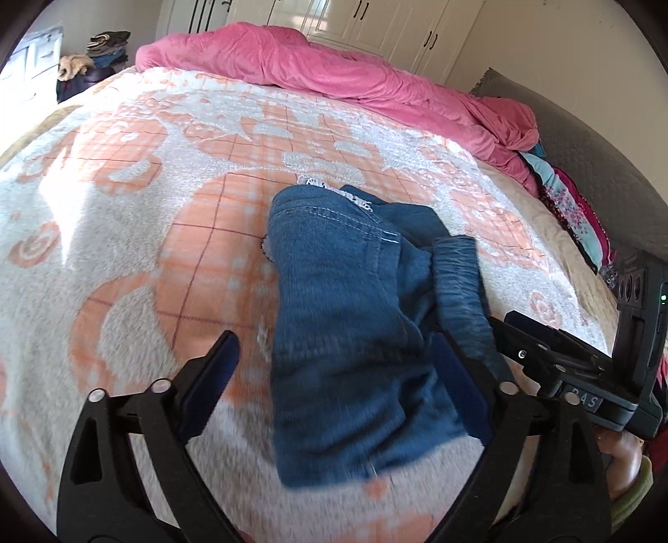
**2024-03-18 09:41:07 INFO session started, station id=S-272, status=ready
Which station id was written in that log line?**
The station id in the log line is S-272.

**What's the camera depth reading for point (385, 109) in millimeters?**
649 millimeters

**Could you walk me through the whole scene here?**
A folded piece of blue denim lies on a bed covered with a fluffy white and orange patterned blanket, with a black two-fingered gripper reaching in from the bottom. A bunched-up pink cover lies across the far side of the bed near a grey headboard. White cupboards with dark handles stand in the background, and a pile of folded clothes sits off to the left.

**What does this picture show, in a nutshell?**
It shows a black gripper held over folded blue denim clothing on a bed with a patterned blanket.

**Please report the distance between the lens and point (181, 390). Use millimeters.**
64 millimeters

